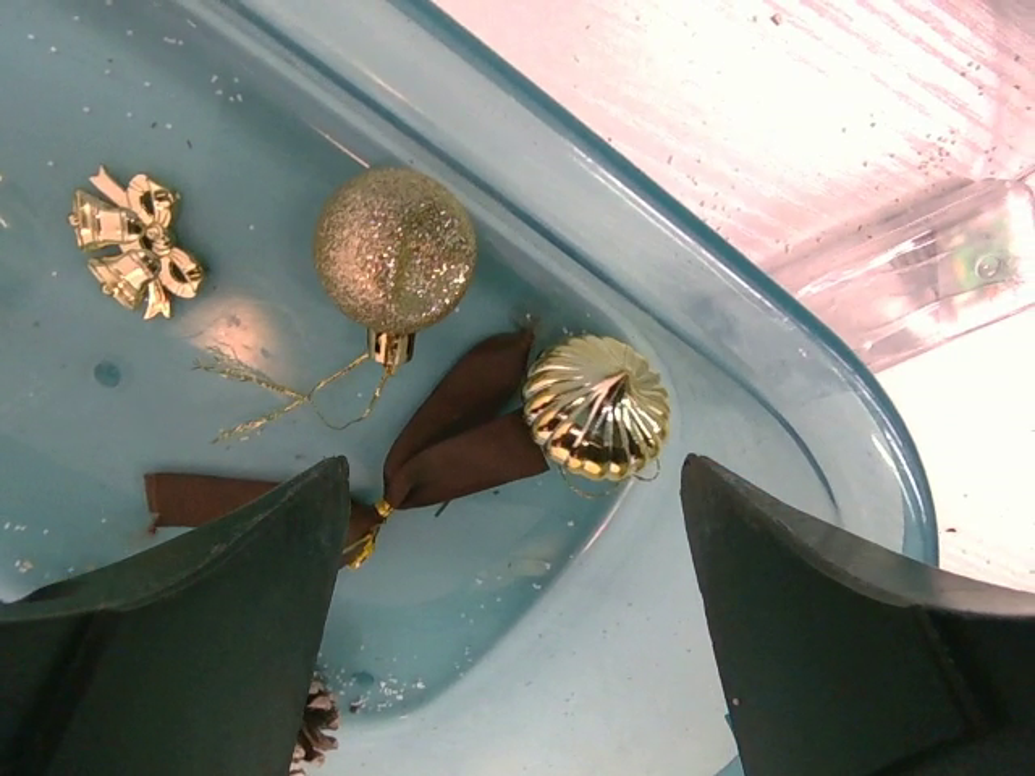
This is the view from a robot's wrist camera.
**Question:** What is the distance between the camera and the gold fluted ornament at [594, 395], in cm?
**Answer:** It's roughly 15.9 cm from the lens.

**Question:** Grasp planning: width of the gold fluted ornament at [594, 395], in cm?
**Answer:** The gold fluted ornament at [594, 395]: about 3.7 cm.

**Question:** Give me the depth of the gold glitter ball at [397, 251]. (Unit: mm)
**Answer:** 140 mm from the camera.

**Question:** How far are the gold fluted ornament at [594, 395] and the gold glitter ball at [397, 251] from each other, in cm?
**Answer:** That's roughly 5.9 cm.

